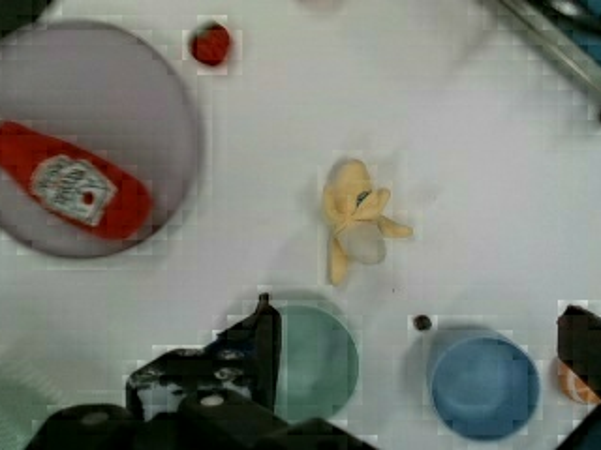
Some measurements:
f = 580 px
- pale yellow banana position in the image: [354, 218]
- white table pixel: [479, 188]
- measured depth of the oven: Can't see any oven
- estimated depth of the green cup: 596 mm
